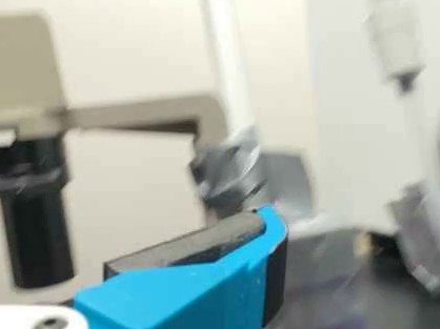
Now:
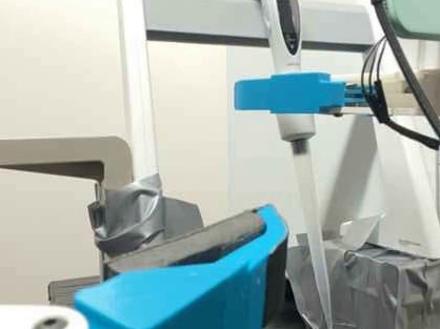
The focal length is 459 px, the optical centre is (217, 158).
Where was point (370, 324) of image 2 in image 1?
out of view
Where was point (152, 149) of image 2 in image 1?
[245, 102]
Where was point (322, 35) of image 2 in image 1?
out of view
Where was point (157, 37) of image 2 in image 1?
out of view
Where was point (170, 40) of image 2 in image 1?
out of view
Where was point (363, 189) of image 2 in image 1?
out of view
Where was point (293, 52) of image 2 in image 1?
out of view
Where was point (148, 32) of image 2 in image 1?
out of view
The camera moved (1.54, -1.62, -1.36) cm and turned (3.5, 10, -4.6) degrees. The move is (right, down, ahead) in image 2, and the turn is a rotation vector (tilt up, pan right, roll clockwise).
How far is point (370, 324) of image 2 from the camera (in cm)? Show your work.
Same point in image 1: out of view, so can't triangulate
Depth ≈ 46.0 cm
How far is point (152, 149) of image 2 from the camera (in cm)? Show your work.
Same point in image 1: (245, 102)
Lens distortion: small
Without the rotation = (245, 102) rotated by (-3.5, -10, 4.6) degrees = (168, 129)
Disparity in y = 129 - 149 = -20 px
Pixels from centre = 129 - 158 = -29 px
Depth = (focal length * move down - pixels from centre * move ahead) / disparity = (459 * (-1.62) - (-29) * (-1.36)) / (-20) = (-743.58 - 39.44) / (-20) = -783.02 / (-20) = 39.2 cm
